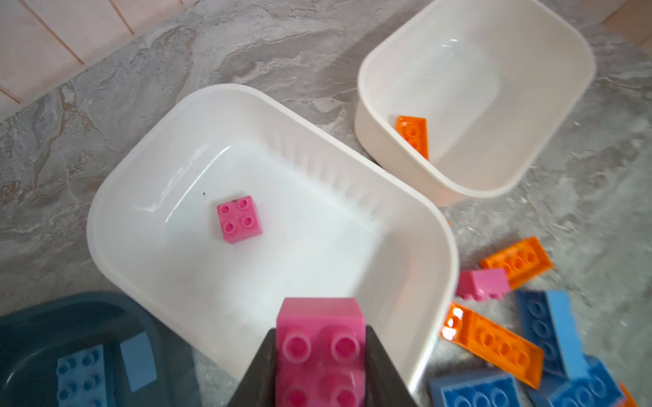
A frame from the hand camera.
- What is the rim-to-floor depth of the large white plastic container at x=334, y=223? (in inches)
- 2.5 inches
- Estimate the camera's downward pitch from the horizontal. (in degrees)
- 71°
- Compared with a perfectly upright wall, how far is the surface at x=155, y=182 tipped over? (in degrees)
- 9°
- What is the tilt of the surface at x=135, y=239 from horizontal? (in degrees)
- 78°
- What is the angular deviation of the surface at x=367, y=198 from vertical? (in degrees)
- 7°
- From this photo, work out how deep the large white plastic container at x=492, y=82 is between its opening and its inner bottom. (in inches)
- 2.5 inches
